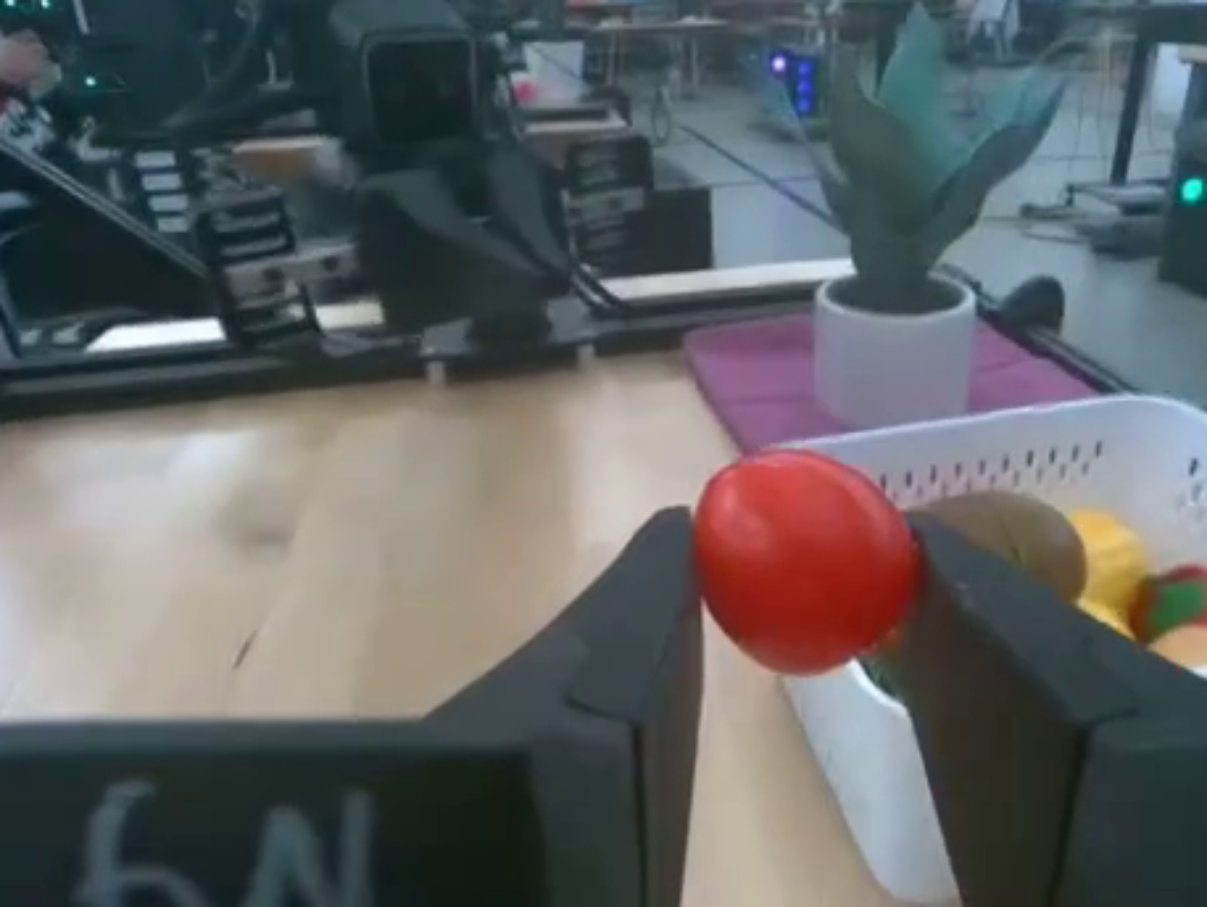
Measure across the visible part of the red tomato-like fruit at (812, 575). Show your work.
Physical span ≈ 2.6 cm
Endpoints: (746, 459), (856, 651)
Span in the image = √((856 − 746)² + (651 − 459)²) = 221 px
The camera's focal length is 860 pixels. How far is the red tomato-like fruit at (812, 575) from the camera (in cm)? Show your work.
Depth = focal length × physical span / span in the image = 860 × 2.6 / 221 = 10.1 cm
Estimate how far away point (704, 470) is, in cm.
48.9
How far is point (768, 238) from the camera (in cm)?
361.0
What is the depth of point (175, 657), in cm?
36.0
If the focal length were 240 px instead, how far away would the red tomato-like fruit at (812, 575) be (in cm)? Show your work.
Depth = focal length × physical span / span in the image = 240 × 2.6 / 221 = 2.8 cm
